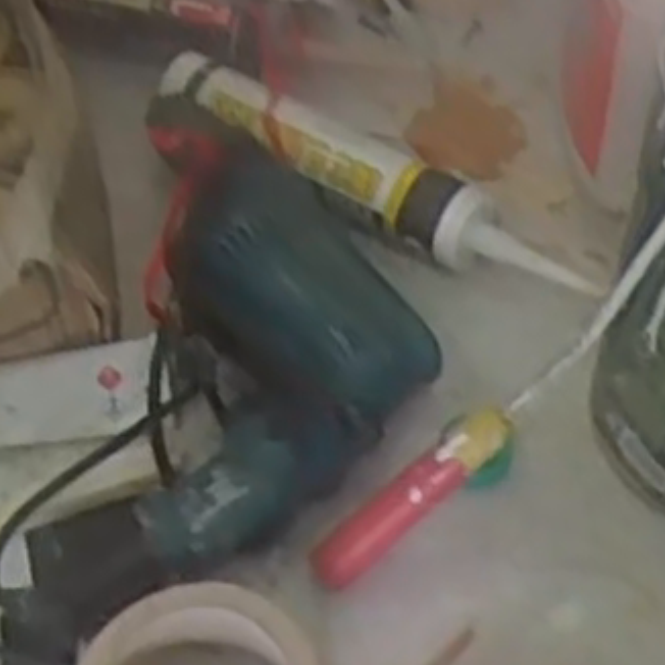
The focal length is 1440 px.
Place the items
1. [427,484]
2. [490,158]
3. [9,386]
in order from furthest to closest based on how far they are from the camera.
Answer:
[490,158]
[9,386]
[427,484]

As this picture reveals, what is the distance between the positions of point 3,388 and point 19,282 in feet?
0.195

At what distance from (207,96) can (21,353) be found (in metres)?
0.190

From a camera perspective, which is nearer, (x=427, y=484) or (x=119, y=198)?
(x=427, y=484)

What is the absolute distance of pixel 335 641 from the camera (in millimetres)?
706

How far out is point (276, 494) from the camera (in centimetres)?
70.9

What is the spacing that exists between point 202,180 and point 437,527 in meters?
0.233

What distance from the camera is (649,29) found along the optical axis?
2.451 feet

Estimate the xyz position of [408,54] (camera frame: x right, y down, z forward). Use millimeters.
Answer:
(49, -179, 927)

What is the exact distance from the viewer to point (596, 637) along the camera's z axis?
2.323 feet

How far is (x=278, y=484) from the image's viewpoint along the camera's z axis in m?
0.710

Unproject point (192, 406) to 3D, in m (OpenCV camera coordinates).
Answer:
(-0.073, 0.039, 0.776)

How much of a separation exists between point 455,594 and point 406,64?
1.192 ft

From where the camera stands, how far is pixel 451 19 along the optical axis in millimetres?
956

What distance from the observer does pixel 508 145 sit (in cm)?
90.6

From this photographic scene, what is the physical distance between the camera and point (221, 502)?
70.7cm

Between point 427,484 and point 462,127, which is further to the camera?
point 462,127

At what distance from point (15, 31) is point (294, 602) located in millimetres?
371

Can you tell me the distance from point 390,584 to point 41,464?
19.1cm

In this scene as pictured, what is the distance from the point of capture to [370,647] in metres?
0.706

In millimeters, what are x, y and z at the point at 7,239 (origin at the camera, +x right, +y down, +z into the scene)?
(-162, -46, 745)

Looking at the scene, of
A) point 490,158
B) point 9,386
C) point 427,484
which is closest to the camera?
point 427,484
